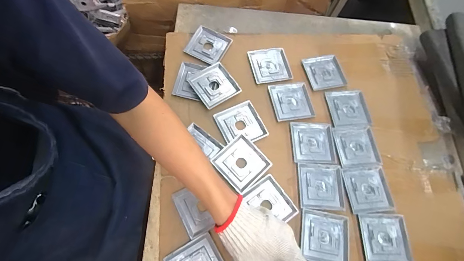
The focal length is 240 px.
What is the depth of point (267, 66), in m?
0.569
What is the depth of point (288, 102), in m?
0.541
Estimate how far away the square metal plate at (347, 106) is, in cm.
54.8
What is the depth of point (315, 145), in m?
0.509
